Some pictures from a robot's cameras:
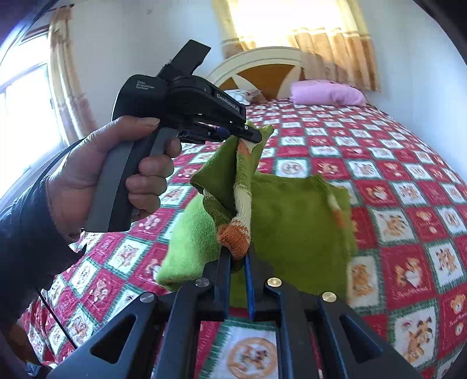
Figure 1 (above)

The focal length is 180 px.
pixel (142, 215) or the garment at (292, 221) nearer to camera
Closer: pixel (142, 215)
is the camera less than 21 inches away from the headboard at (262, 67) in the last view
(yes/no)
No.
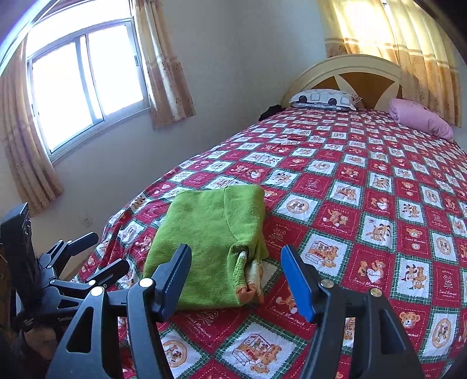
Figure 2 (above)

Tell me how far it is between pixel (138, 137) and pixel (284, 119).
Best guess: 42.0 inches.
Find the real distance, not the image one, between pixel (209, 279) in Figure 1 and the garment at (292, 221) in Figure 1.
It's about 7.4 inches.
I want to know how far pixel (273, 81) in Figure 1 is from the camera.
Close to 53.2 inches.
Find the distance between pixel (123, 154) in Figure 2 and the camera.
Roughly 44.7 inches from the viewpoint.
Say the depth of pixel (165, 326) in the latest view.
It's about 8.5 inches away.
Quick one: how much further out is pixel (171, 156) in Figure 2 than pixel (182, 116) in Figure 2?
It's 7.9 inches deeper.
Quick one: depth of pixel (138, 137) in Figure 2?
Estimated at 46.4 inches.
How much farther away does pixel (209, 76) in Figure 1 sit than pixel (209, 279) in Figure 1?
Pixel (209, 76) in Figure 1 sits 54.8 inches further back.
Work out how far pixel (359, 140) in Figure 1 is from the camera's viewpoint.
About 18.4 inches from the camera.
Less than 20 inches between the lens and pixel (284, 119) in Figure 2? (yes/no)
No.
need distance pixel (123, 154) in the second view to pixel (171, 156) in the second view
Straight line: 16.4 inches.
